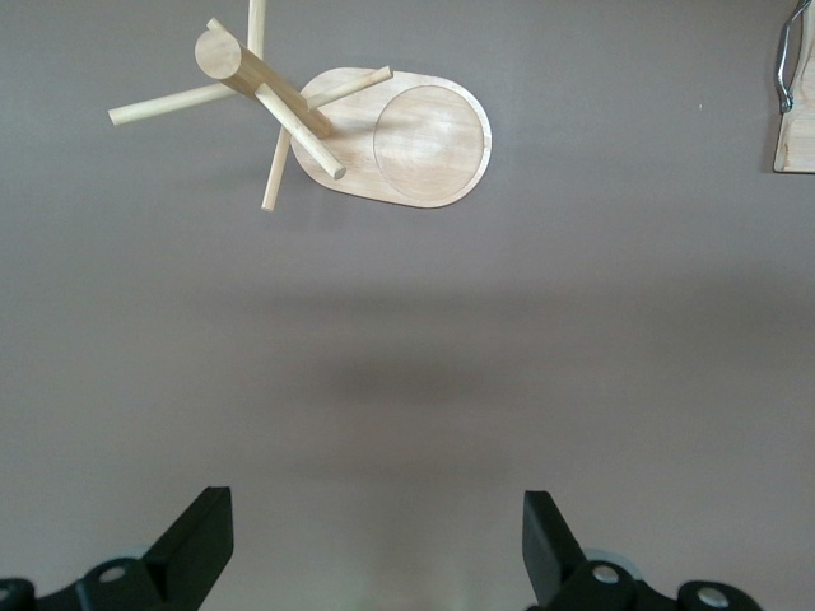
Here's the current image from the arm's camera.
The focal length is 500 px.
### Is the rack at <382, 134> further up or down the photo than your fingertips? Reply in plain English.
The rack at <382, 134> is further up in the photo.

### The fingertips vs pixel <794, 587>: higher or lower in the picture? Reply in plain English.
The fingertips are higher in the picture.

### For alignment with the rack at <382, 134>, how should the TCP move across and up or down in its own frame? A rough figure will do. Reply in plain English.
In the end effector's frame, pointing the fingers straight at the rack at <382, 134> calls for a shift of 21 mm left and 218 mm up.

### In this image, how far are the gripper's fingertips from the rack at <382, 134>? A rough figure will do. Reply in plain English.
The distance from the fingertips to the rack at <382, 134> is 441 mm.

